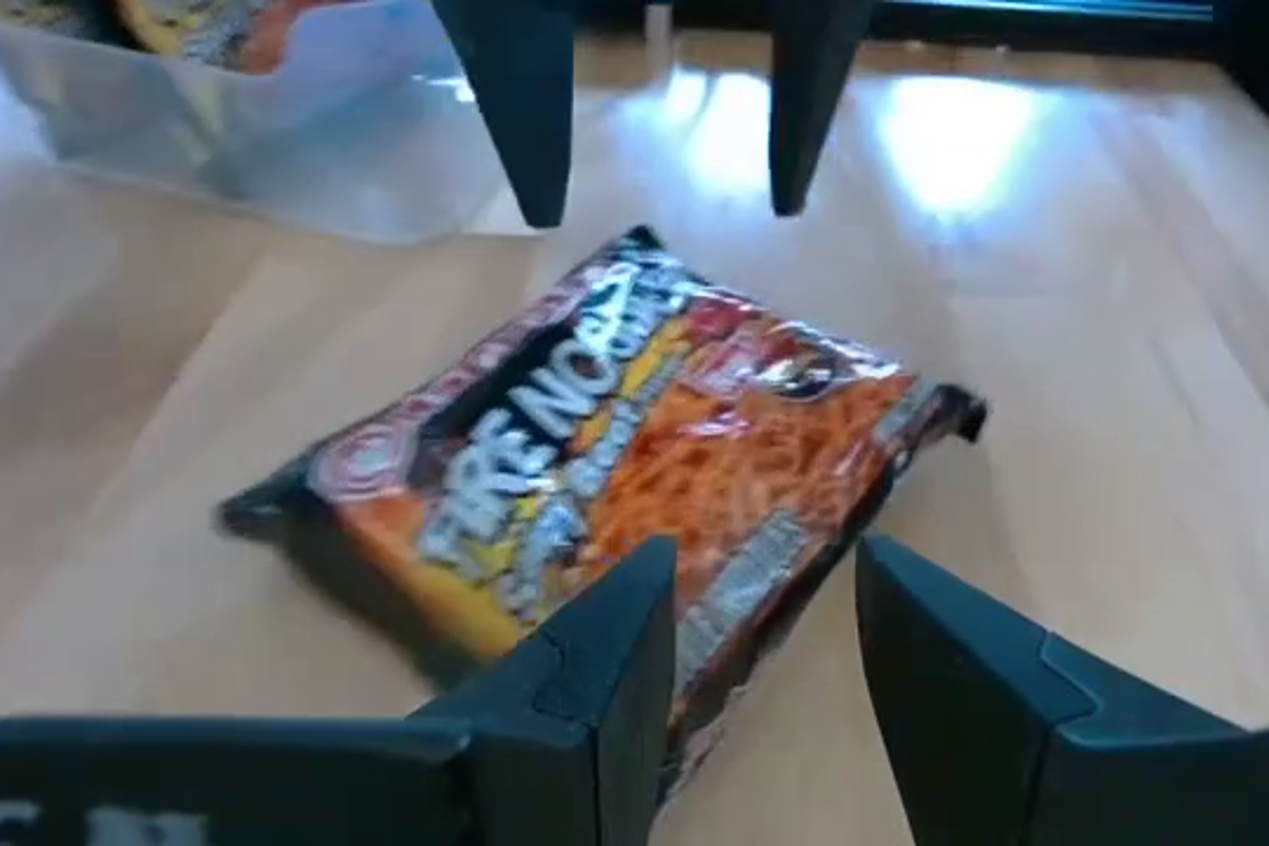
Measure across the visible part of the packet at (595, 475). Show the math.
True span ≈ 11.9 cm
Edges: (426, 675), (746, 299)
Apparent span = √((746 − 426)² + (675 − 299)²) = 494 px
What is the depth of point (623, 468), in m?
0.163
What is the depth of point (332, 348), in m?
0.232
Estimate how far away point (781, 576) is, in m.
0.155
